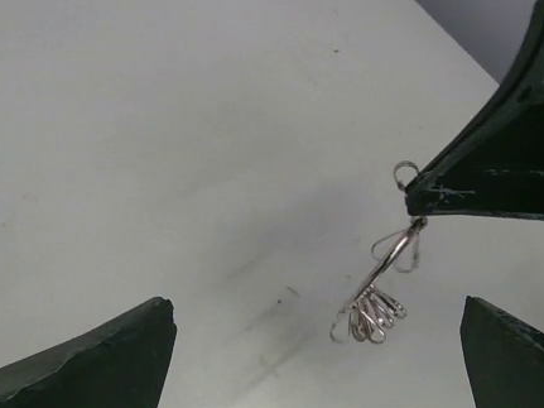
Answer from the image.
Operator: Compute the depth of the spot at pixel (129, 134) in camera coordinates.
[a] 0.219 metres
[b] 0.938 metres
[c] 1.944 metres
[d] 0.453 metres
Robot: d
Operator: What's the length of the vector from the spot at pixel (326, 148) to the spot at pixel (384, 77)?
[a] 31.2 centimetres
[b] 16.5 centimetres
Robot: b
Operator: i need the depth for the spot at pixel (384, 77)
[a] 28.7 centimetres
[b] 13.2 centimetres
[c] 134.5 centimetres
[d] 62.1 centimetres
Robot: d
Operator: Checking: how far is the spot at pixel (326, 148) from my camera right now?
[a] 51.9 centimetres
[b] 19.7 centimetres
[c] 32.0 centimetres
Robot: a
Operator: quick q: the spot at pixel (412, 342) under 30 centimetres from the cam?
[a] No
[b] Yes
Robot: a
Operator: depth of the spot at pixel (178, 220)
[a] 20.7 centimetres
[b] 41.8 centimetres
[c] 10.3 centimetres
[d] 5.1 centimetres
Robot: b
